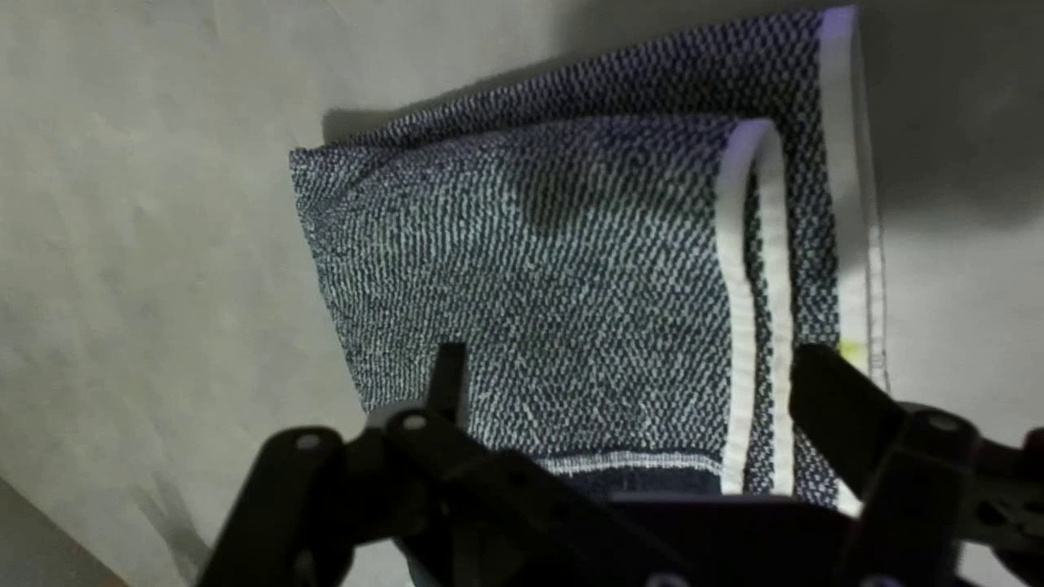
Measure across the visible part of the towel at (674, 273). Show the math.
Real span ≈ 21.1 cm
Endpoints: (329, 307), (878, 253)
Span in pixels = √((878 - 329)² + (307 - 253)²) = 552 px
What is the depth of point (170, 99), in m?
0.324
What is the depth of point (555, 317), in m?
0.213
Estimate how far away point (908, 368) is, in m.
0.205
